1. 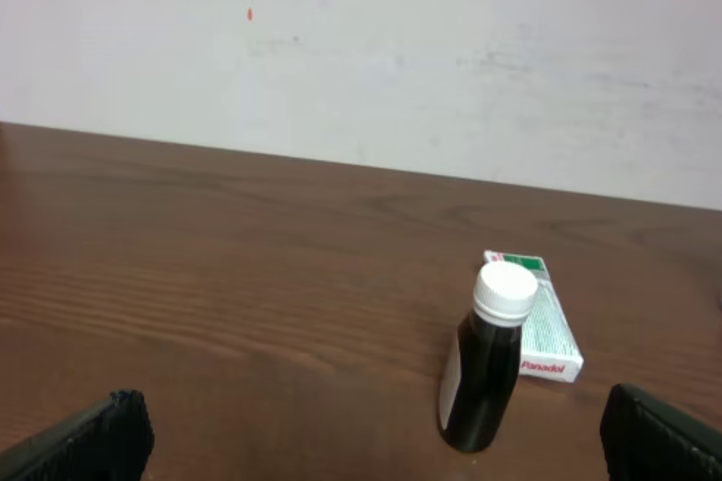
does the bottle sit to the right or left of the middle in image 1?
right

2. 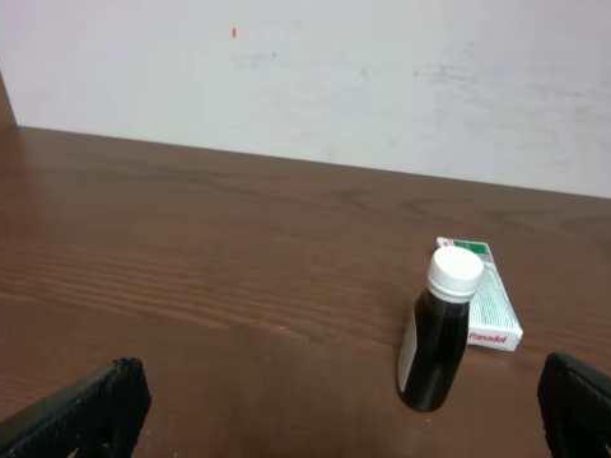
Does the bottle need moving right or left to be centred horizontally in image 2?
left

